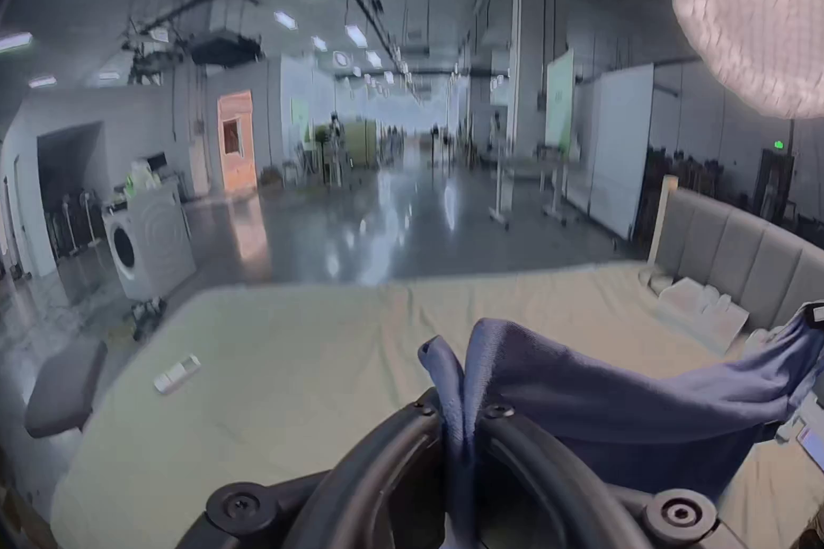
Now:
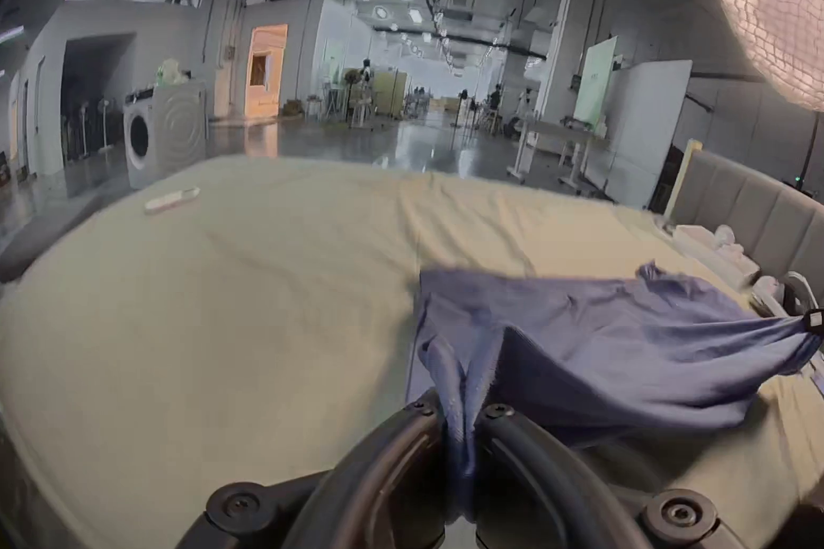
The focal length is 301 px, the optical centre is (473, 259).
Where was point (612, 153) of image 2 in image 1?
[590, 173]
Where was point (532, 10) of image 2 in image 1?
[486, 32]
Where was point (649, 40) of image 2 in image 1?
[606, 38]
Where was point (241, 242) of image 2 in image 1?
[257, 443]
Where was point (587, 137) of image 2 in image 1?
[562, 163]
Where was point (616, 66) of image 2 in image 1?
[578, 79]
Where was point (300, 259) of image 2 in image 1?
[311, 462]
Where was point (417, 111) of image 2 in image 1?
[393, 153]
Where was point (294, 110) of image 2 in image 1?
[272, 178]
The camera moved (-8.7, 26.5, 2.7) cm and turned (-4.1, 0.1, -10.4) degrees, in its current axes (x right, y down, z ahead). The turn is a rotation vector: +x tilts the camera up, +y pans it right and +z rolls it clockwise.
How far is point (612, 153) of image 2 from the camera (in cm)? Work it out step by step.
Same point in image 1: (590, 173)
Lens distortion: too large to triangulate
Estimated depth ≈ 347.8 cm
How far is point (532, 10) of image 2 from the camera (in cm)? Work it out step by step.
Same point in image 1: (486, 32)
Lens distortion: too large to triangulate
Estimated depth ≈ 527.5 cm
